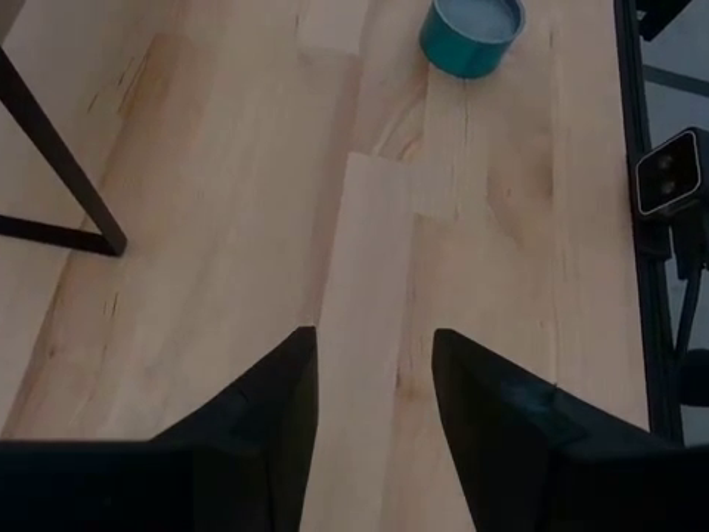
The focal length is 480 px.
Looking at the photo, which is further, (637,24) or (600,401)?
(637,24)

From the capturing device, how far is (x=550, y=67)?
0.36m

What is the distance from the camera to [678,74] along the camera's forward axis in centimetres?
167.1

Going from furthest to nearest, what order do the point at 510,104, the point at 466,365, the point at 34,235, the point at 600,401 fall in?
1. the point at 510,104
2. the point at 600,401
3. the point at 34,235
4. the point at 466,365

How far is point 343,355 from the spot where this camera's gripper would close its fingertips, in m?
0.15

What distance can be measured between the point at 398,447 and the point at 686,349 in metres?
0.19

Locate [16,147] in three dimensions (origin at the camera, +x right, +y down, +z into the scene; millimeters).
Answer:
(-193, -68, 265)

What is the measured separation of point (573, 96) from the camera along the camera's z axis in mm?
357

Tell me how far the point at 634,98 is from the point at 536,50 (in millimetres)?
82

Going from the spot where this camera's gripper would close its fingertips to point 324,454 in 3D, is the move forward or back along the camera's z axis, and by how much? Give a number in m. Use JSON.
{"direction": "forward", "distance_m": 0.129}

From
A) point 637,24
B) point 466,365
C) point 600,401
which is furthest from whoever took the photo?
point 637,24

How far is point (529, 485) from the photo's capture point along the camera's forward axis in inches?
2.61

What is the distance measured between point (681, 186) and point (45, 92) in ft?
1.26

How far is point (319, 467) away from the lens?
0.24 meters

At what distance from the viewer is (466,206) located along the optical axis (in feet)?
1.00

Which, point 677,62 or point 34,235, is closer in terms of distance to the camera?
point 34,235

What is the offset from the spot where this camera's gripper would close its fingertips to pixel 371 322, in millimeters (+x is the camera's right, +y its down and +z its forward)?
(3, 12, 158)

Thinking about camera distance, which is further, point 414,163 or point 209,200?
point 414,163

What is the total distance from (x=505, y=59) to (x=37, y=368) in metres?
0.36

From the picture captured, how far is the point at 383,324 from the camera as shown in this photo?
0.880ft

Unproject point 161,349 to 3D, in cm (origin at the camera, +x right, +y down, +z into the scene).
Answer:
(-9.9, 4.3, 24.1)

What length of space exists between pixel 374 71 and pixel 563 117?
0.459ft

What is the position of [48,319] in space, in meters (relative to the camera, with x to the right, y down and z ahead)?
(-0.156, 0.027, 0.236)

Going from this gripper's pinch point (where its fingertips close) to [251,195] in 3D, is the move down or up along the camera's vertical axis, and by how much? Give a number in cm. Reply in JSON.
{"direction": "up", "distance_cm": 6.1}

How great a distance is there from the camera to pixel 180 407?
0.23m

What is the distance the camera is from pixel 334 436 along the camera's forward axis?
243 mm

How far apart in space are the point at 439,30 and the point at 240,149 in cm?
15.8
